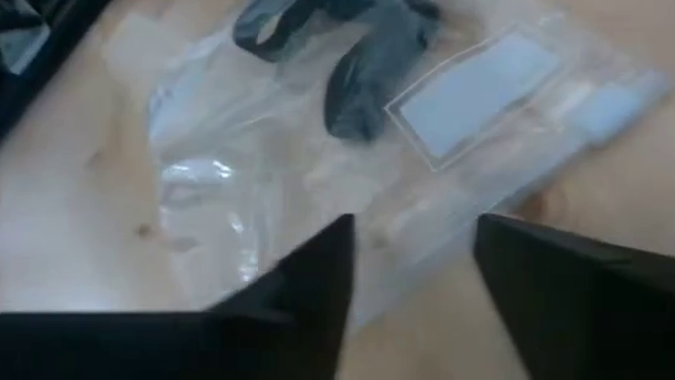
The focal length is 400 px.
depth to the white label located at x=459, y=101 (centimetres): 12.9
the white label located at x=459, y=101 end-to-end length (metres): 0.048
